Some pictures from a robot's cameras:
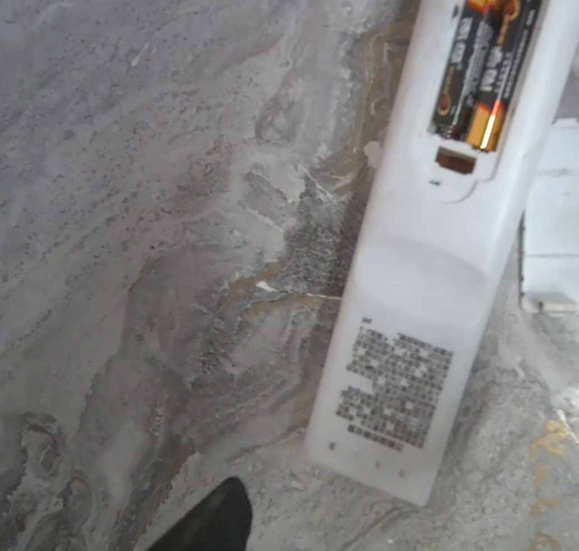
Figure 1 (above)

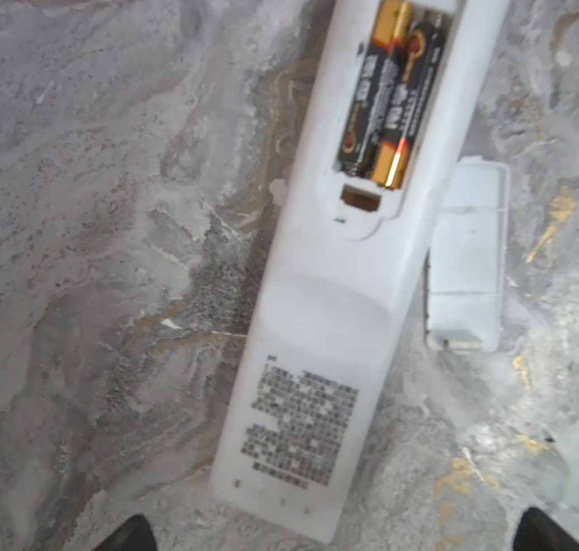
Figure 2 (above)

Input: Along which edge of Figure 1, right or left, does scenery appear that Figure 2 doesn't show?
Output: left
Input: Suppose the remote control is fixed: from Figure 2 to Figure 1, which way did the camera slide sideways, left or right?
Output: left
